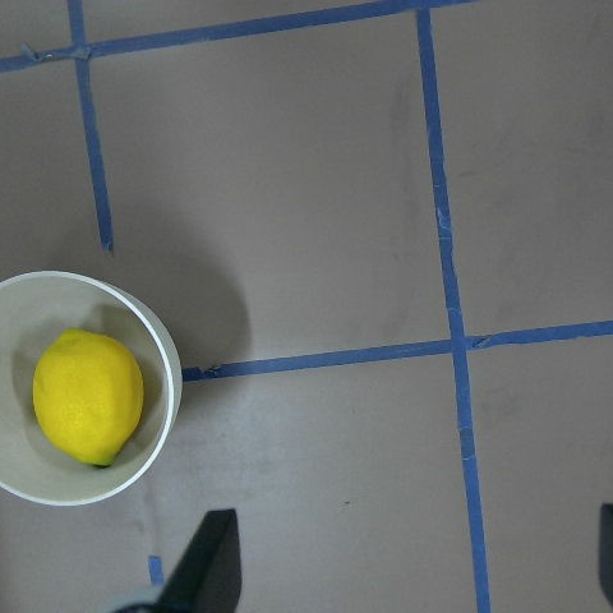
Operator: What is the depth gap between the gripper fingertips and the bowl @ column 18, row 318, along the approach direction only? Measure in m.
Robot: roughly 0.246m
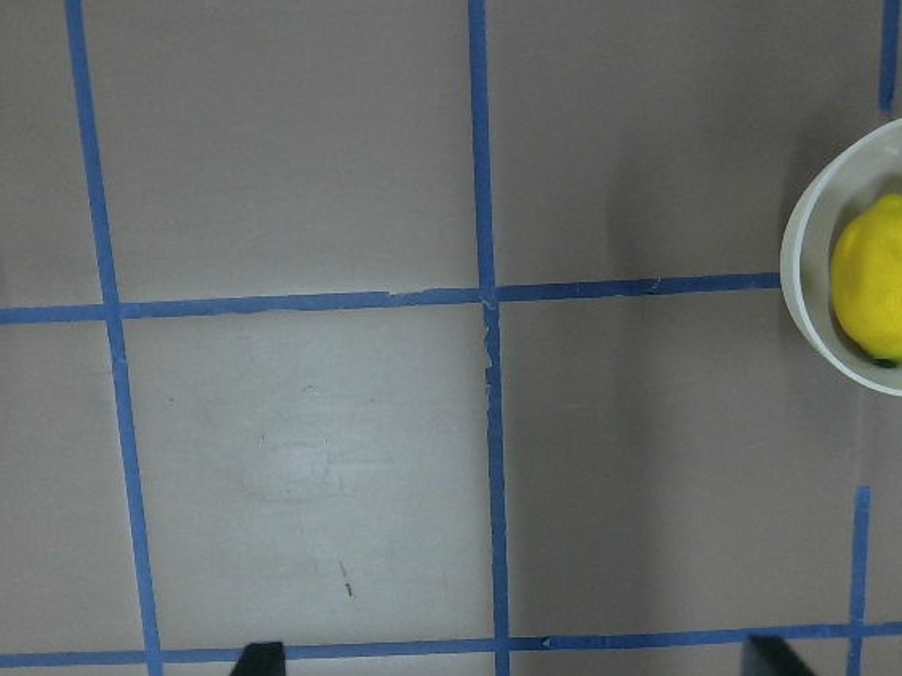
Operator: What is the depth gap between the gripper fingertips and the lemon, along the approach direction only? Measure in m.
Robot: roughly 0.254m
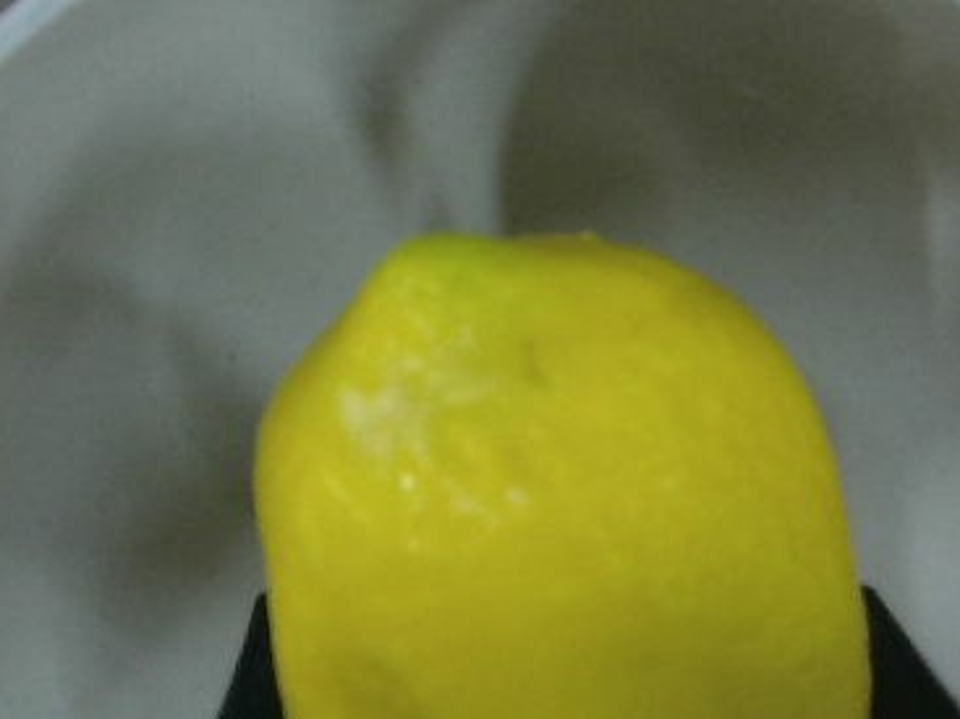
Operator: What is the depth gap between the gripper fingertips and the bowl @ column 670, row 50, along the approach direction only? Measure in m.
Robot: roughly 0.011m
